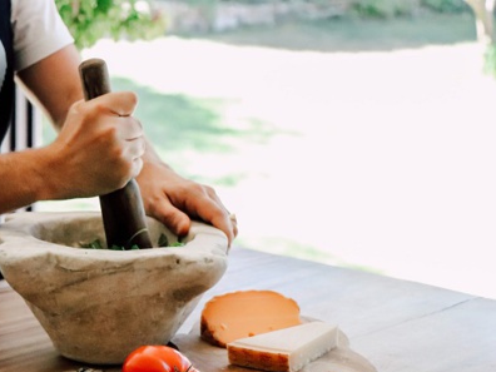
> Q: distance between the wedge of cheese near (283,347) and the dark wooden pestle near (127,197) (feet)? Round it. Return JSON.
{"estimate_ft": 1}
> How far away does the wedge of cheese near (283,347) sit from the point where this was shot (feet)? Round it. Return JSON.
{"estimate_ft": 5}
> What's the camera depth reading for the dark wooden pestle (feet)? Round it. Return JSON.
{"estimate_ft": 6}
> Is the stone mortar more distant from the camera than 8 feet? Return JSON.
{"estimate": false}
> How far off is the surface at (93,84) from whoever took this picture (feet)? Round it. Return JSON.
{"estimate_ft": 6}
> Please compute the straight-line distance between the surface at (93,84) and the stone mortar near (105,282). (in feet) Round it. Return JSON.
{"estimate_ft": 1}
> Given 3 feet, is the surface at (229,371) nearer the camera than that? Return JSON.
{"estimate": false}
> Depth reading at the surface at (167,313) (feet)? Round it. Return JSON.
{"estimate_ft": 5}
